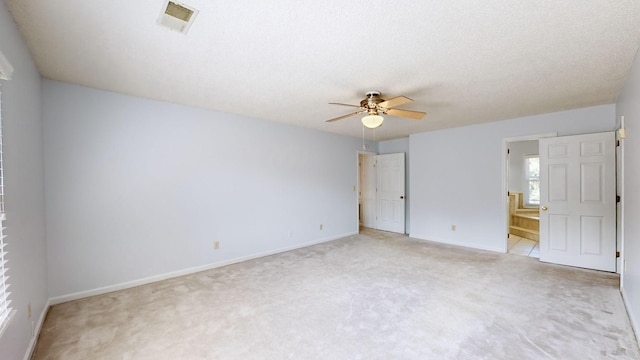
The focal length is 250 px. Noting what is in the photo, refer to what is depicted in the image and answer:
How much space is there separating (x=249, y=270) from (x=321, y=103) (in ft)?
8.51

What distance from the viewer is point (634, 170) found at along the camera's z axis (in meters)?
2.29

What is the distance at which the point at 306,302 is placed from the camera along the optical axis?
2756 millimetres

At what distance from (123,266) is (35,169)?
141 centimetres

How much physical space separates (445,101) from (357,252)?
2836mm

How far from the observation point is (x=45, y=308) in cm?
250

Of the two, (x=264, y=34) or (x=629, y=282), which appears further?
(x=629, y=282)

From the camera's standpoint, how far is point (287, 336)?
7.12ft

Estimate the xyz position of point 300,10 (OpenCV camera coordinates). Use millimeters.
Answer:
(-122, -1058, 1591)

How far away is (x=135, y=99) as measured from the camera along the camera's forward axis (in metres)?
3.18

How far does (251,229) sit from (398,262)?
245 cm

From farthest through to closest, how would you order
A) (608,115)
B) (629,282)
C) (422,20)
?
(608,115) → (629,282) → (422,20)

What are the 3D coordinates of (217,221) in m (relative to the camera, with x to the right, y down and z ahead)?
(-1.56, 0.63, 3.89)

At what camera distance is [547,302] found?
2.71 meters

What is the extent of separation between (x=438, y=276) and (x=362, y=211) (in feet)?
12.3

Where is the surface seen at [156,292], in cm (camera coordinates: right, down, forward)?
(-192, 132, 299)

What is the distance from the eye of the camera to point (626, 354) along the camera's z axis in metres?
1.91

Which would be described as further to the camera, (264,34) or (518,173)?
(518,173)

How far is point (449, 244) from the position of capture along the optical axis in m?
5.14

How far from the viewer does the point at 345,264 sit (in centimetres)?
397

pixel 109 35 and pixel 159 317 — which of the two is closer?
pixel 109 35

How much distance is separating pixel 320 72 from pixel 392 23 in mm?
913

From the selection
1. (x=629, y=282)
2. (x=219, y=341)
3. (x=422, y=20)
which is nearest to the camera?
(x=422, y=20)
